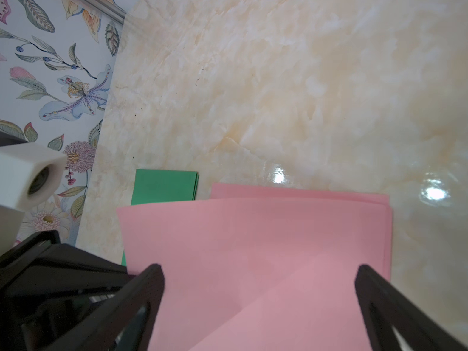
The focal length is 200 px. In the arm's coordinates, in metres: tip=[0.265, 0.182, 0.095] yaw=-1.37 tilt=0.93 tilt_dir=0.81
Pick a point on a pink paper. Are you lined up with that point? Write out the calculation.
Pink paper: at (304, 236)
Going straight down, the gripper lands at: (321, 257)
Error right in the image: about -0.013 m
Error up in the image: about 0.014 m
Image right, in the arm's axes = (cos(yaw), sin(yaw)) = (cos(-1.37), sin(-1.37)) = (0.199, -0.980)
Image up, in the arm's axes = (-sin(yaw), cos(yaw)) = (0.980, 0.199)
Move = error right * image right + error up * image up = -0.013 * (0.199, -0.980) + 0.014 * (0.980, 0.199) = (0.011, 0.016) m
New position = tip + move = (0.265, 0.182) + (0.011, 0.016) = (0.276, 0.198) m
Distance to move = sqrt(0.011^2 + 0.016^2) = 0.019 m
Lined up (within 0.02 m)? 0.019 < 0.02, so yes
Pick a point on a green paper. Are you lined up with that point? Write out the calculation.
Green paper: at (159, 185)
Going straight down, the gripper lands at: (321, 257)
Error right in the image: about -0.268 m
Error up in the image: about 0.077 m
Image right, in the arm's axes = (cos(yaw), sin(yaw)) = (cos(-1.37), sin(-1.37)) = (0.199, -0.980)
Image up, in the arm's axes = (-sin(yaw), cos(yaw)) = (0.980, 0.199)
Move = error right * image right + error up * image up = -0.268 * (0.199, -0.980) + 0.077 * (0.980, 0.199) = (0.022, 0.278) m
New position = tip + move = (0.265, 0.182) + (0.022, 0.278) = (0.287, 0.460) m
Distance to move = sqrt(0.022^2 + 0.278^2) = 0.279 m
Lined up (within 0.02 m)? 0.279 >= 0.02, so no
